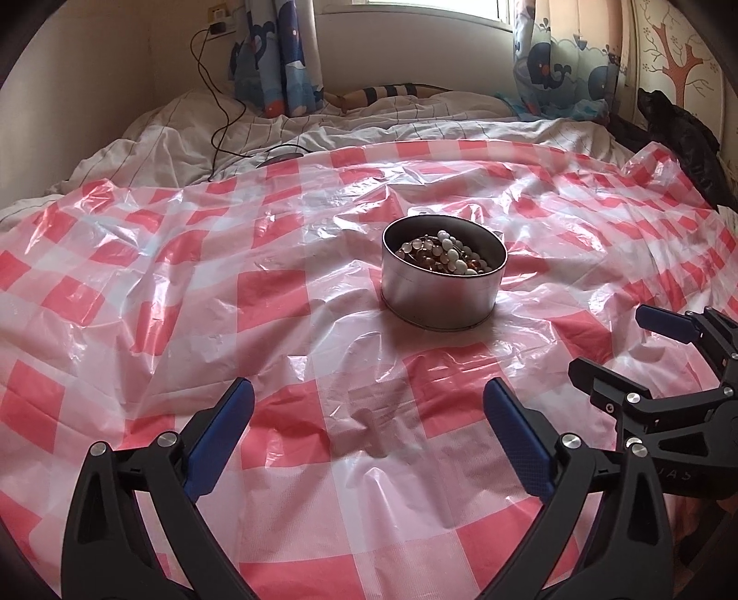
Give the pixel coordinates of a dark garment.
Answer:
(683, 134)

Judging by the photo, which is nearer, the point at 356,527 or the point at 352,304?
the point at 356,527

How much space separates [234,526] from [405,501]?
0.294 ft

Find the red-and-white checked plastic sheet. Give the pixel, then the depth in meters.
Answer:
(286, 286), 0.219 meters

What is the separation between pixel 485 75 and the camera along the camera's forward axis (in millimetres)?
750

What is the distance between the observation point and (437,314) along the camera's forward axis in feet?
0.634

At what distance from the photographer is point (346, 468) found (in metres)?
0.130

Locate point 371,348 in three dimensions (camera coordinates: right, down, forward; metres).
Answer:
(0.003, 0.030, 0.180)

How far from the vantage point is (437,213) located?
310mm

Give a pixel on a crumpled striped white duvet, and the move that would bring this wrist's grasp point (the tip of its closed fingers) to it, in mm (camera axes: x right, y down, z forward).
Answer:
(185, 134), offset (-413, -415, 337)

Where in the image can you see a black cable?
(217,106)

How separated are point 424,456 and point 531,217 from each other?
31.8 centimetres

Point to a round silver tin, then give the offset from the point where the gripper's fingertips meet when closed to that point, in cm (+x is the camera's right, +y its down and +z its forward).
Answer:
(443,296), offset (5.1, -3.8, 5.3)

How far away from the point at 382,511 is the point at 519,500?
75mm

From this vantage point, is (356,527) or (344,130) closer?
(356,527)

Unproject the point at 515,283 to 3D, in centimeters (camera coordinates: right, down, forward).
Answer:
(13.5, -1.7, 23.2)

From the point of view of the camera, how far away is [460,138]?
0.550 metres

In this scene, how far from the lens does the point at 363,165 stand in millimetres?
418

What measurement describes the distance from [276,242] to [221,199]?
0.226m

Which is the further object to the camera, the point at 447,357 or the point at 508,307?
the point at 508,307

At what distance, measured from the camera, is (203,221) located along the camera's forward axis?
0.315 metres

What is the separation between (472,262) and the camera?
0.214m
